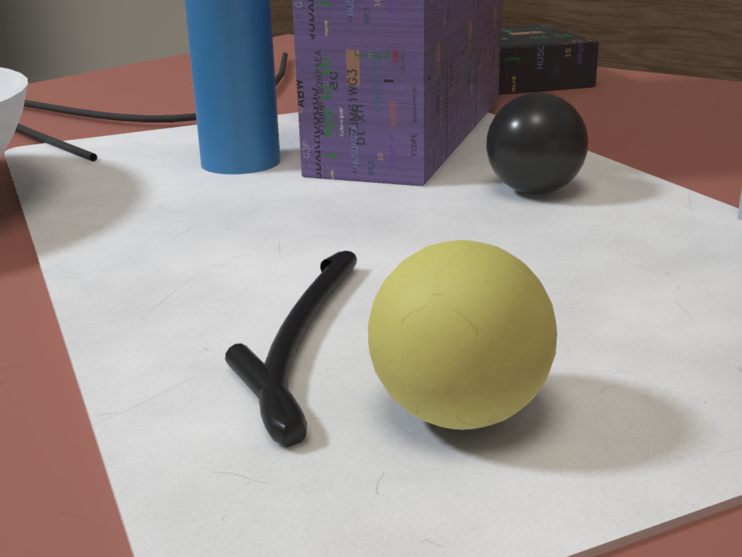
(1) Distance of the point at 245,358 from camera < 40 centimeters?
Solution: yes
(2) Tell me the distance from the viewpoint to the ball seen at 462,334. Answer in a sentence.
Solution: It's about 18.9 centimeters away.
(3) Does the camera see the point at 324,44 from a shorter distance than the point at 414,314?
Solution: no
(4) closer one? the point at 567,490 / the point at 503,244
Answer in a sentence.
Solution: The point at 567,490 is the nearer one.
(5) What's the range from the camera to the point at 140,484? Answer in a sentence.
Solution: I'd estimate 19.6 centimeters.
(6) How far from the ball seen at 462,334 is the point at 53,486? Tell me briefly.
Solution: Straight line: 9.5 centimeters.
